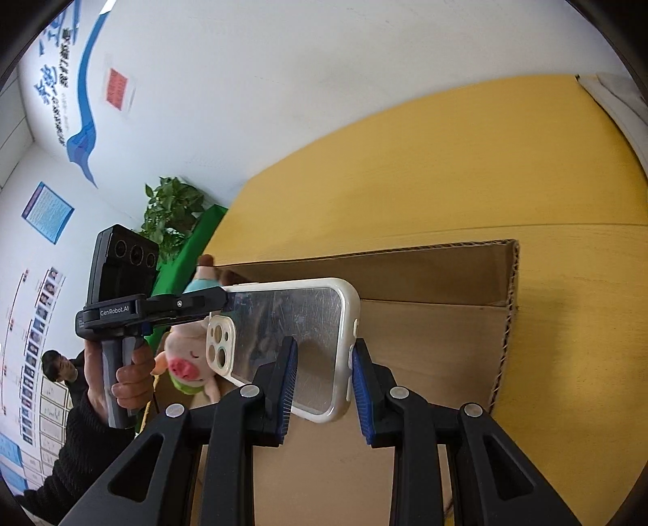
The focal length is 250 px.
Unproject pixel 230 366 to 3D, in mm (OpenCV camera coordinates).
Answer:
(-72, 70, 179)

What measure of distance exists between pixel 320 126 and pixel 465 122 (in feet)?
1.37

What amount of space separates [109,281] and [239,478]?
8.77 inches

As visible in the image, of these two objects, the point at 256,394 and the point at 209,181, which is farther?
the point at 209,181

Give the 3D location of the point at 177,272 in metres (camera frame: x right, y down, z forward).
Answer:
(-0.681, -0.030, 1.045)

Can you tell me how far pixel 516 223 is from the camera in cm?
17.8

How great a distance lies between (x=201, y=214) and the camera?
3.815ft

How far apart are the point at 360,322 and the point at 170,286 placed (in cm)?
108.0

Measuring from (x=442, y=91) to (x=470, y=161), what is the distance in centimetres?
28.7

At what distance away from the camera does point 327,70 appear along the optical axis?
1.379 feet

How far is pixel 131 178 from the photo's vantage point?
3.805ft

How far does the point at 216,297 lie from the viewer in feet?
0.62

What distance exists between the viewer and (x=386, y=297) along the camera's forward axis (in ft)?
0.74

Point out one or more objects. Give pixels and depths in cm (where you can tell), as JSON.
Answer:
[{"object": "potted plant", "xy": [170, 210], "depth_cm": 98.2}, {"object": "person", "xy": [60, 367]}]

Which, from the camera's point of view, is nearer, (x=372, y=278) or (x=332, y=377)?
(x=332, y=377)

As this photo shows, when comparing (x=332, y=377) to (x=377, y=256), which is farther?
(x=377, y=256)

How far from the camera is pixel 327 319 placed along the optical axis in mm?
127

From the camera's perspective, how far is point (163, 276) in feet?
4.02
